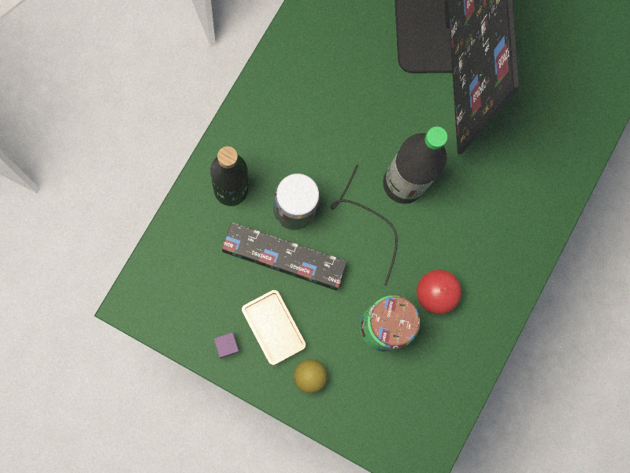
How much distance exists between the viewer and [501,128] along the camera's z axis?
168.6 cm

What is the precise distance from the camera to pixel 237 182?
148.5 centimetres

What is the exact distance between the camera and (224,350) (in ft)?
5.10

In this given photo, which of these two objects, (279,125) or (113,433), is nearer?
(279,125)

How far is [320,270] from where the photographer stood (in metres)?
1.58

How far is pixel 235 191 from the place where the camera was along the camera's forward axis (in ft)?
4.98

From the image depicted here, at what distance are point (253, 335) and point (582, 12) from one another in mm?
853

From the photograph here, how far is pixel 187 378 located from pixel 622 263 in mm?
1119

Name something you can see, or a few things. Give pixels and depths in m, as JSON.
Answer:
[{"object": "block", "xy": [226, 345], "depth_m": 1.555}]

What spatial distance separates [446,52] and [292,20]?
28.7cm

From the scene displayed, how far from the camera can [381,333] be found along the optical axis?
1.47m

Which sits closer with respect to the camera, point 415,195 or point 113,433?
point 415,195

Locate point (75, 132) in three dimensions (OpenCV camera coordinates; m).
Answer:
(-0.593, -0.259, 2.313)

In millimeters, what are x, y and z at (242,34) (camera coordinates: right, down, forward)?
(-184, -517, 2385)

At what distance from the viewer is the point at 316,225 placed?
5.359 feet

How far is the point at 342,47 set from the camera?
1692 millimetres

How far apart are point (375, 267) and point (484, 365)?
25.3cm

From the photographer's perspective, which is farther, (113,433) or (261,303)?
(113,433)
